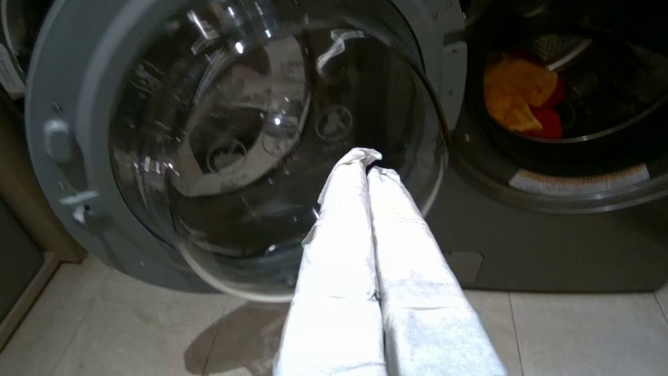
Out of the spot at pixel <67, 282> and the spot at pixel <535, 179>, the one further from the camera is the spot at pixel <67, 282>.
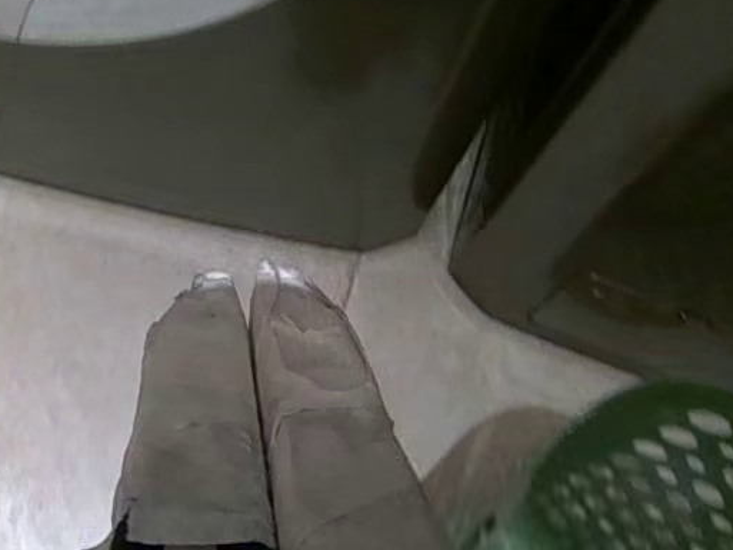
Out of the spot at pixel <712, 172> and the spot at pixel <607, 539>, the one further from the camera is the spot at pixel <607, 539>.
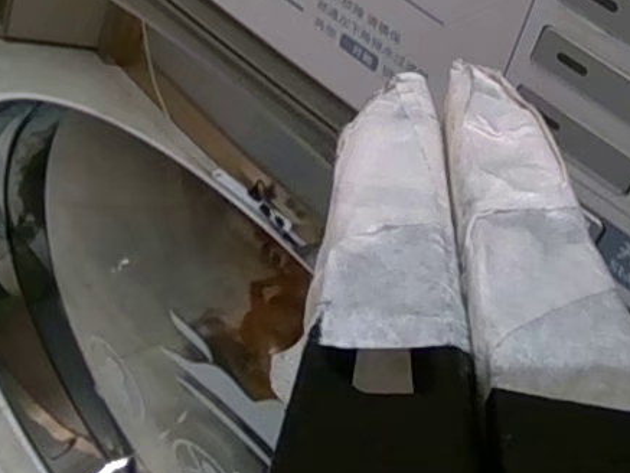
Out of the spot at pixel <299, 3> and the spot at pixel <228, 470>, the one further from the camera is the spot at pixel <228, 470>.
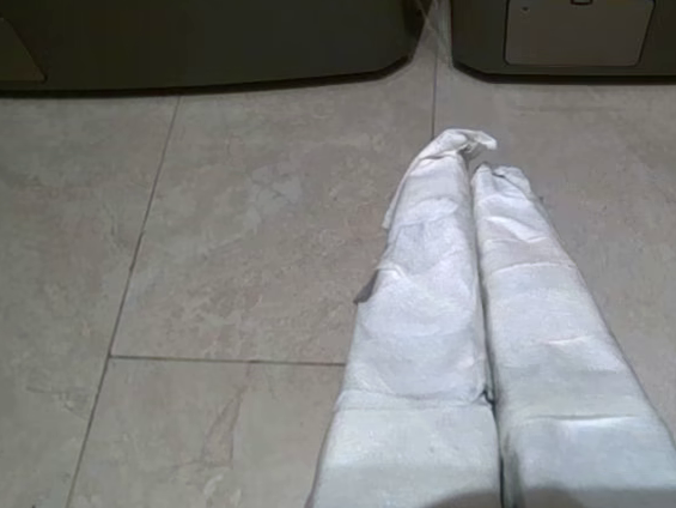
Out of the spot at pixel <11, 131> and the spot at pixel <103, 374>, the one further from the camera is the spot at pixel <11, 131>.
